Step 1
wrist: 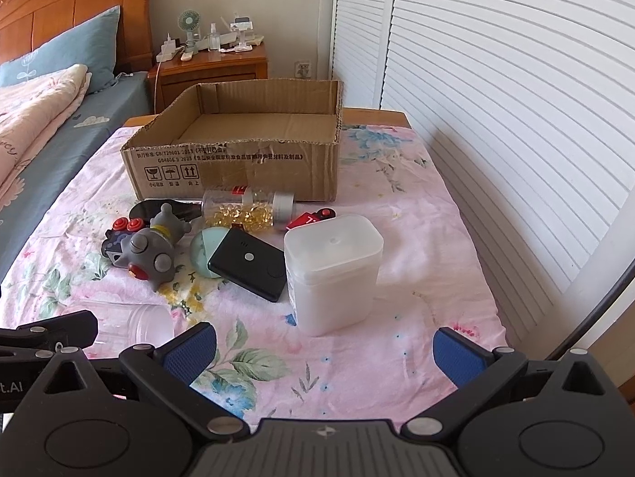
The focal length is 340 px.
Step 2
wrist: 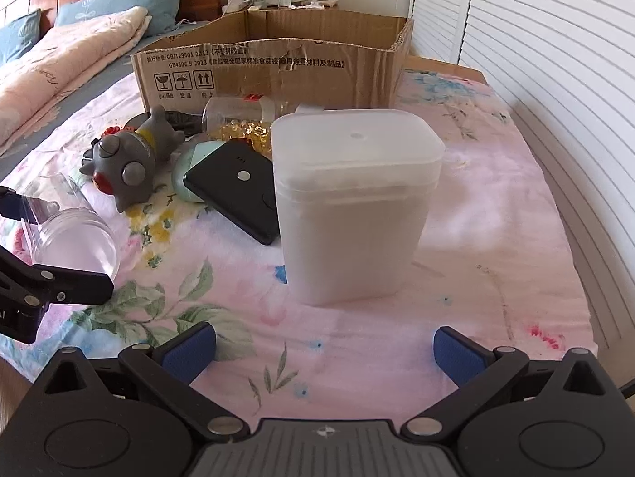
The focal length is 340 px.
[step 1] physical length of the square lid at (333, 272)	7 cm
